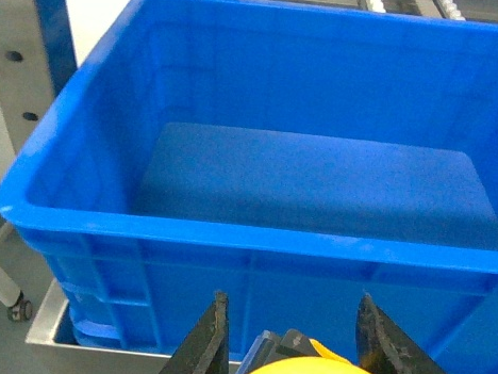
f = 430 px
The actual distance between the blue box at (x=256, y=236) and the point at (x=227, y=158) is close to 11.8 inches.
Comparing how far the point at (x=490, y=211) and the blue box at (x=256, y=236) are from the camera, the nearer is the blue box at (x=256, y=236).
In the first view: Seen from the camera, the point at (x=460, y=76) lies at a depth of 18.9 inches.
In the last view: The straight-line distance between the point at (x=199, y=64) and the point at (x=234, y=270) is 12.5 inches.
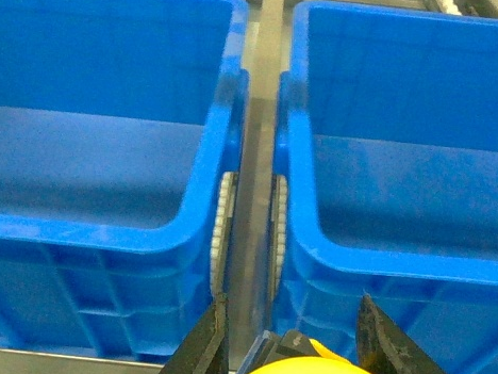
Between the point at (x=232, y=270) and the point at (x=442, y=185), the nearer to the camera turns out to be the point at (x=232, y=270).
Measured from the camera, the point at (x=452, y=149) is 20.9 inches away.
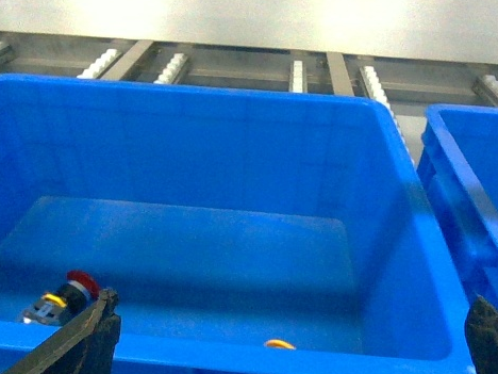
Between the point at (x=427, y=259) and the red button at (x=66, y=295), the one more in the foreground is the point at (x=427, y=259).
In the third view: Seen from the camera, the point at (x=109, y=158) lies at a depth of 20.1 inches.
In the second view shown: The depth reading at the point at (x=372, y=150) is 20.5 inches.
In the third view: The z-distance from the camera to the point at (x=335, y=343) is 15.5 inches.
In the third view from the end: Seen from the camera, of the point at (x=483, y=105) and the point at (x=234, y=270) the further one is the point at (x=483, y=105).
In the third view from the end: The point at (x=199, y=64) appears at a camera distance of 19.4 inches.
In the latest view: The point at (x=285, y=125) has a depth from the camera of 18.3 inches.
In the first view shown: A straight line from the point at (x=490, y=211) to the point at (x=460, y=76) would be 6.1 inches long.
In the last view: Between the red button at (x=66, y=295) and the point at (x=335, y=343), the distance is 10.0 inches.
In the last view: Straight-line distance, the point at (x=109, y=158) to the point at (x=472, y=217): 15.2 inches.
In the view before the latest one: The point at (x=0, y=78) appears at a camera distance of 20.2 inches.
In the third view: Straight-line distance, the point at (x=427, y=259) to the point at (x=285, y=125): 9.4 inches.
